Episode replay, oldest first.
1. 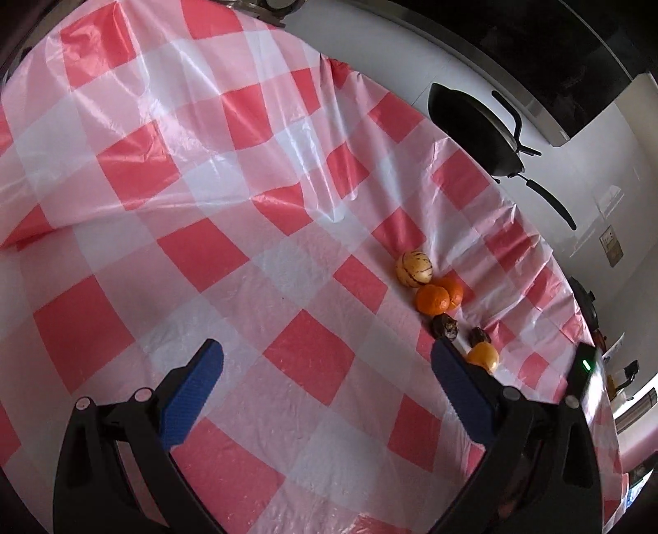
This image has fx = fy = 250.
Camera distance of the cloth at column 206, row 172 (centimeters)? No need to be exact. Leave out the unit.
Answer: 19
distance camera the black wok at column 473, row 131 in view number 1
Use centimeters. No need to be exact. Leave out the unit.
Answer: 41
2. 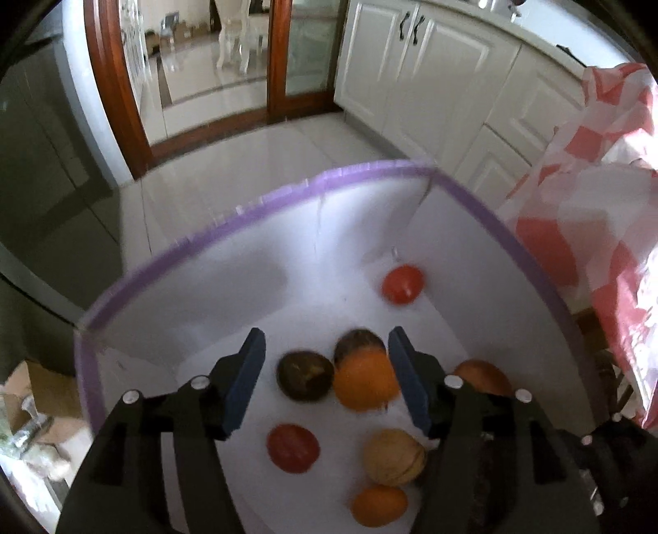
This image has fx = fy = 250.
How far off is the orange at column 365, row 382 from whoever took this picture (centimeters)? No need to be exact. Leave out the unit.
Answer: 15
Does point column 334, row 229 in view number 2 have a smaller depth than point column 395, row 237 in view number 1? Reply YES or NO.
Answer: YES
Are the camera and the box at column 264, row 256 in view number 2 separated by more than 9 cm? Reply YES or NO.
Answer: YES
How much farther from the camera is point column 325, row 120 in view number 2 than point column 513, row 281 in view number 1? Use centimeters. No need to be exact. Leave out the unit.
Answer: 93
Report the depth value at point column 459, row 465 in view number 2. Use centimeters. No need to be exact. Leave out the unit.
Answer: 4
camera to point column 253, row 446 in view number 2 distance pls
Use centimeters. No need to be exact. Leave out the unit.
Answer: 16
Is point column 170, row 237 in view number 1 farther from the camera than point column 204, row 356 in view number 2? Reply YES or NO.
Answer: NO
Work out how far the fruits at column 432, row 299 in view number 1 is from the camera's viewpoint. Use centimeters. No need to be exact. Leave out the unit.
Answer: 27
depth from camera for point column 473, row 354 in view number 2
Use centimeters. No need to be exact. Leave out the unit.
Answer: 21
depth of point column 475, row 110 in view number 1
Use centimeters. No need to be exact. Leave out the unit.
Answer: 37
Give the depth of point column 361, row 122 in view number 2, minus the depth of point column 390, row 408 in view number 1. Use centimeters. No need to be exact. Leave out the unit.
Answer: 91
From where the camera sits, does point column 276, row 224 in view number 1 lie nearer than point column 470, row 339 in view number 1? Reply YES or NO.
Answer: YES
